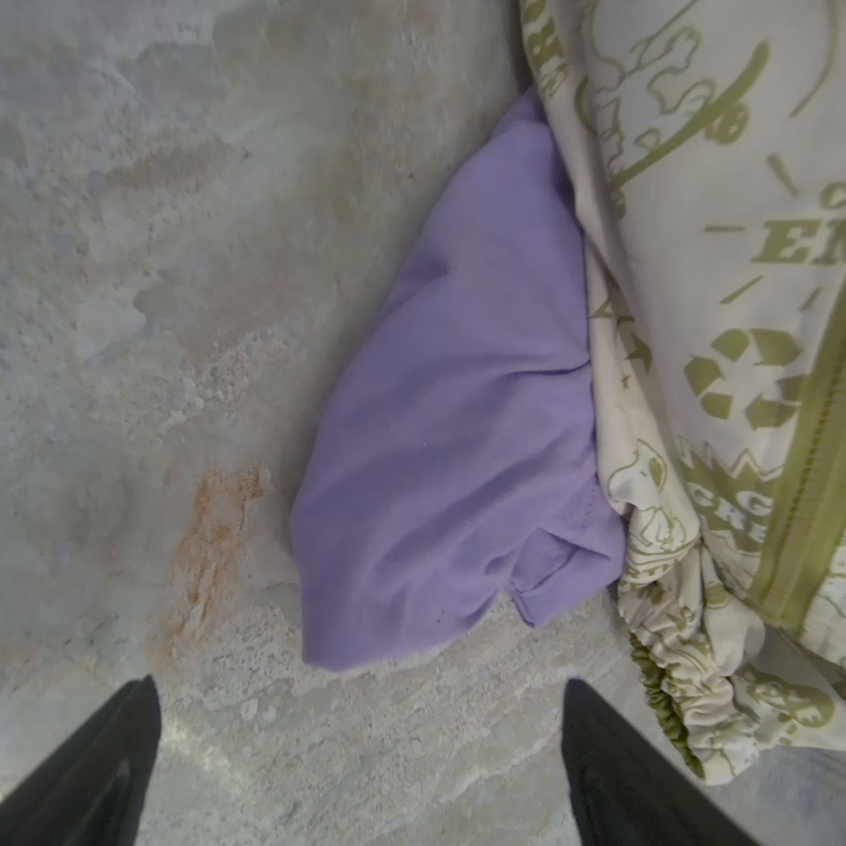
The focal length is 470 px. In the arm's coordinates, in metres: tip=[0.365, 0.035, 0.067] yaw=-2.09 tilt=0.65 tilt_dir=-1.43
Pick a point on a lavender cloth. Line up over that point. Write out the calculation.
Lavender cloth: at (449, 506)
Going straight down, the gripper lands at: (255, 603)
Gap right in the image ≈ 0.056 m
Gap up in the image ≈ 0.025 m
Image right, in the arm's axes = (cos(yaw), sin(yaw)) = (cos(-2.09), sin(-2.09)) = (-0.496, -0.868)
Image up, in the arm's axes = (-sin(yaw), cos(yaw)) = (0.868, -0.496)
Move = gap right × image right + gap up × image up = 0.056 × (-0.496, -0.868) + 0.025 × (0.868, -0.496) = (-0.006, -0.061) m
Goal = tip + move = (0.365, 0.035) + (-0.006, -0.061) = (0.359, -0.026) m
Distance to move = √((-0.006)² + (-0.061)²) = 0.061 m
Lined up before moving (within 0.02 m)? 0.061 ≥ 0.02, so no
